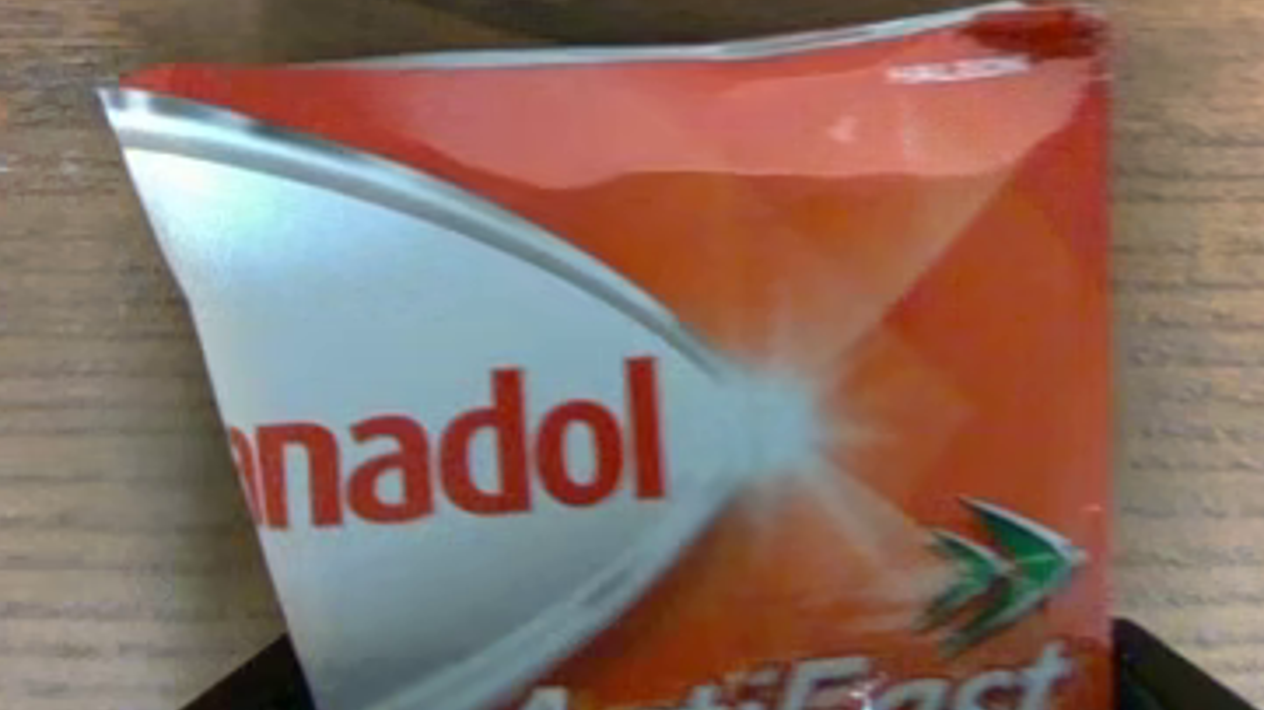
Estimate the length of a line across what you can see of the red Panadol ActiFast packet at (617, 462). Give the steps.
Real size ≈ 5.9 cm
Edge pixels: (238, 469), (1110, 455)
Size in the image = sqrt((1110 - 238)^2 + (469 - 455)^2) = 872 px
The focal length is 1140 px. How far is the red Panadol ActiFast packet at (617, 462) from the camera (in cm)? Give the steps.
Distance from the camera = focal length * real size / size in the image = 1140 * 5.9 / 872 = 7.7 cm
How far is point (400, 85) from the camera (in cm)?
7.6
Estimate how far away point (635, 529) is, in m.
0.074
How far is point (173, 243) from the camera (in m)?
0.076
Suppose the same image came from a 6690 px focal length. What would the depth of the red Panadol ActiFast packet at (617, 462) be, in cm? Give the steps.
Distance from the camera = focal length * real size / size in the image = 6690 * 5.9 / 872 = 45.3 cm
